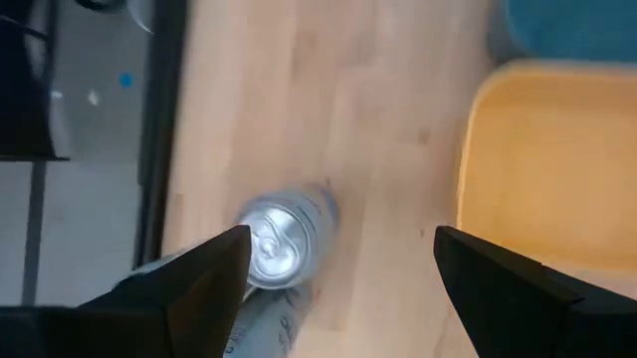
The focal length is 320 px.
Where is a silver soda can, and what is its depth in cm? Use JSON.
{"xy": [291, 217], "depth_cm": 19.9}
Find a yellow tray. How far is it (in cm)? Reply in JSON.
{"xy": [547, 183], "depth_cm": 28.4}
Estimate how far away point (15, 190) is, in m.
1.378
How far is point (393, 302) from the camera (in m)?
0.311
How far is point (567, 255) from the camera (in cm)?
28.4
